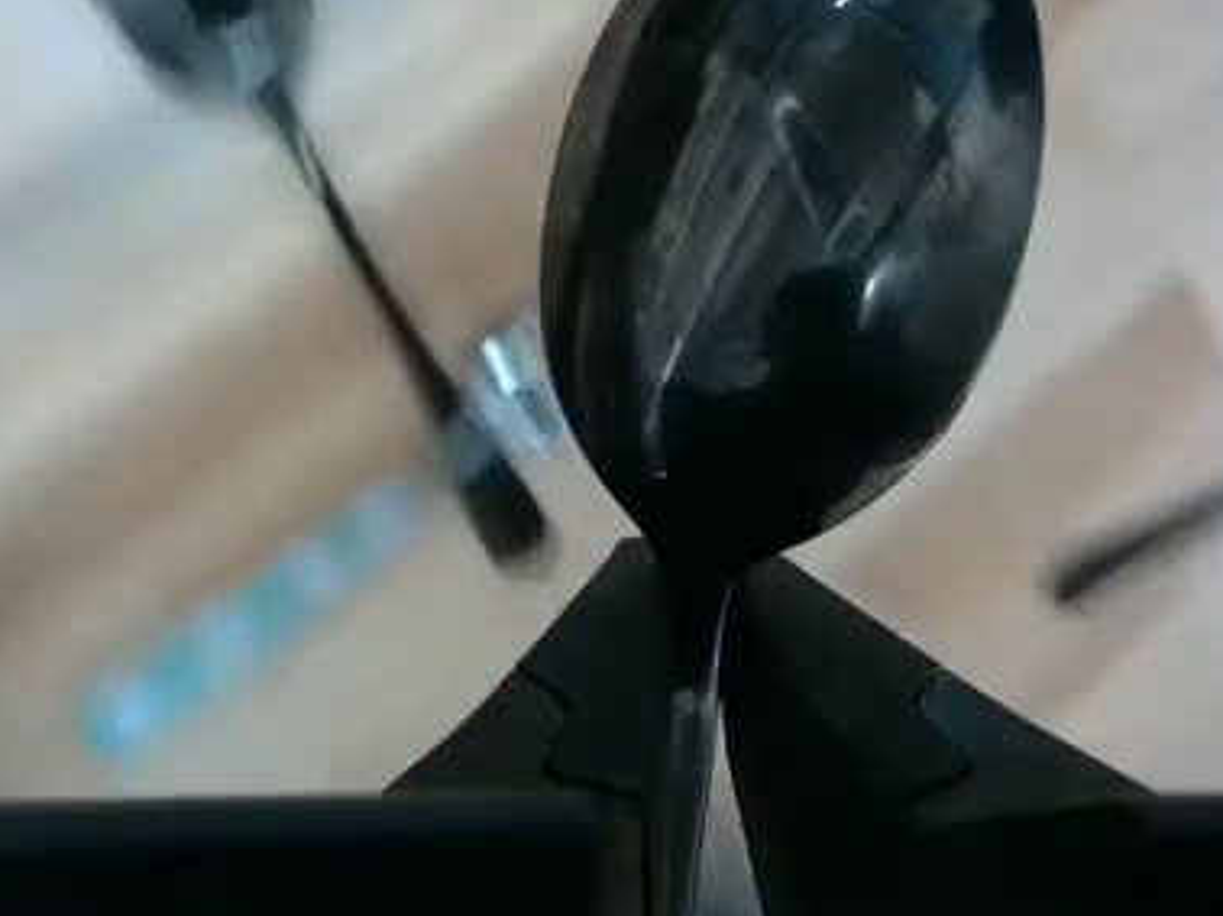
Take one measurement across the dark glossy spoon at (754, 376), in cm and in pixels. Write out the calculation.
Real size ≈ 3.8 cm
Endpoints: (546, 273), (917, 457)
Size in the image = √((917 - 546)² + (457 - 273)²) = 414 px
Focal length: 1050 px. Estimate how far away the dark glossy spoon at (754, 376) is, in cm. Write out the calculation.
Depth = focal length × real size / size in the image = 1050 × 3.8 / 414 = 9.6 cm
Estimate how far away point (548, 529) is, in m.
0.293
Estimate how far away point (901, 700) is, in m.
0.070
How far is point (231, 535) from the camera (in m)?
0.269
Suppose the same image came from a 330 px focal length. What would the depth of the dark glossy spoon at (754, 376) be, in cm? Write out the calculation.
Depth = focal length × real size / size in the image = 330 × 3.8 / 414 = 3.0 cm
